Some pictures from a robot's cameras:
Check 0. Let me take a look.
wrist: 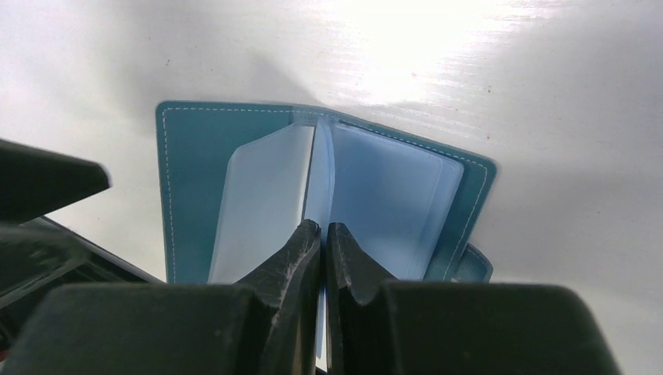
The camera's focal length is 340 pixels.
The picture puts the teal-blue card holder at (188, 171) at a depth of 235mm.
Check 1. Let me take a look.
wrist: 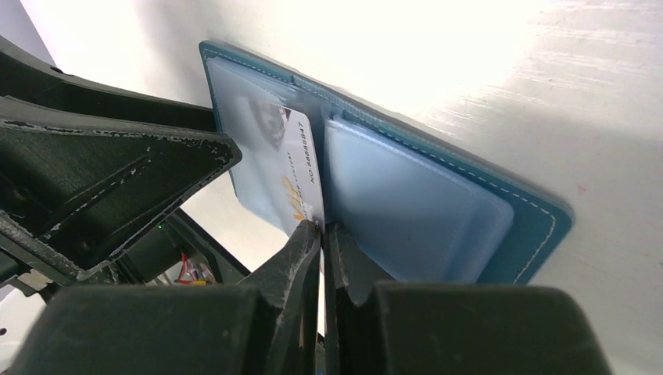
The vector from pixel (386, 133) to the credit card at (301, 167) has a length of 43mm.
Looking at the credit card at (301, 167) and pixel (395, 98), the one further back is the credit card at (301, 167).
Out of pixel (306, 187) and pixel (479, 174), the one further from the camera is pixel (306, 187).
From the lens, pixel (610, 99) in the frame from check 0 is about 116mm away.
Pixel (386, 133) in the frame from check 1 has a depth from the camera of 107mm.
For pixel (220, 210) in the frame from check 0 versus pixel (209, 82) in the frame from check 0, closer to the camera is pixel (209, 82) in the frame from check 0.
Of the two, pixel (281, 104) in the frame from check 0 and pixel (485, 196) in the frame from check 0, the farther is pixel (281, 104) in the frame from check 0.
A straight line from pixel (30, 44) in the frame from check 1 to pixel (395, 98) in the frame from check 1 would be 603mm long.
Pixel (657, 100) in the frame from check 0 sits 111mm from the camera.
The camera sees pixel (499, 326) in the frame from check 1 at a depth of 31mm.
